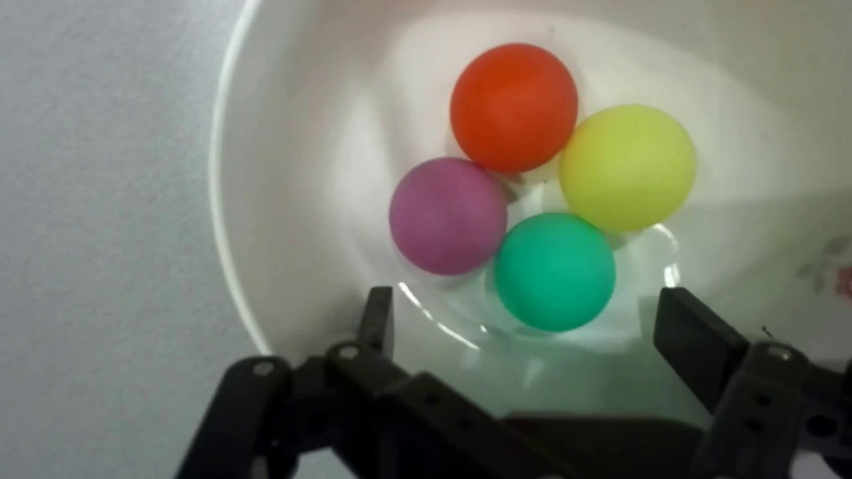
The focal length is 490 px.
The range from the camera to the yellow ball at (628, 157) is 0.14 m.
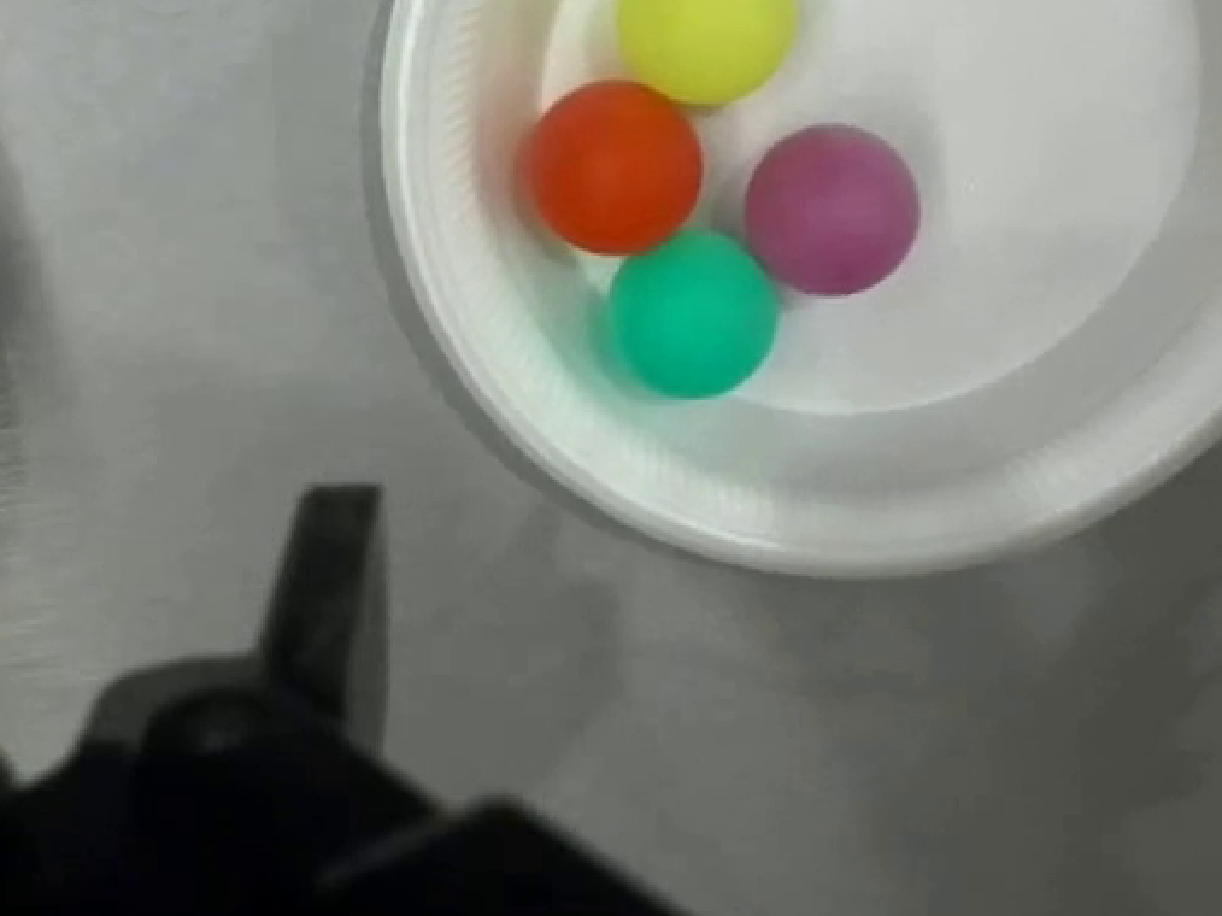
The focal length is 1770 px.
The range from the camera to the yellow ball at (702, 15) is 0.38 m.
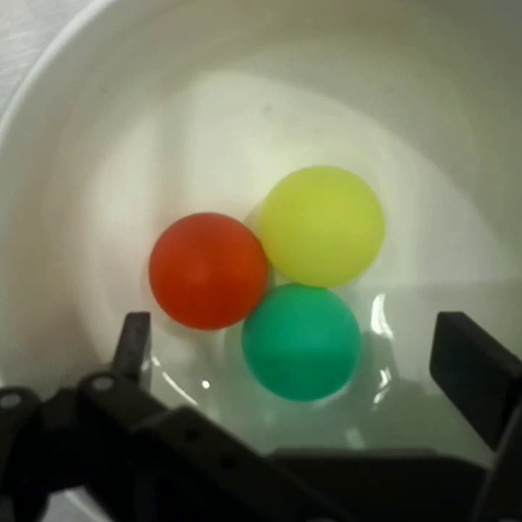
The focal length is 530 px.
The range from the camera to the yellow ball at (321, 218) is 0.16 m.
